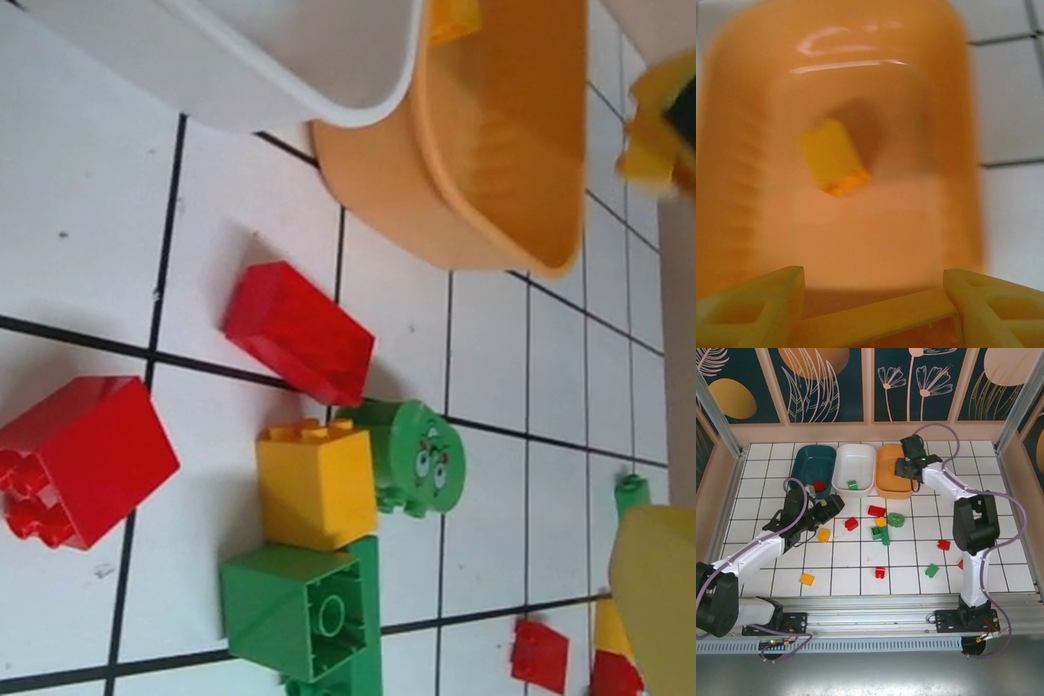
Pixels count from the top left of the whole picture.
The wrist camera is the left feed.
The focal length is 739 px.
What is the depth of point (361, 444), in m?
0.281
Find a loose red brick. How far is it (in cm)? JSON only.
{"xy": [77, 455], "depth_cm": 19.4}
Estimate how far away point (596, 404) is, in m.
0.546
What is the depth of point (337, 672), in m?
0.266
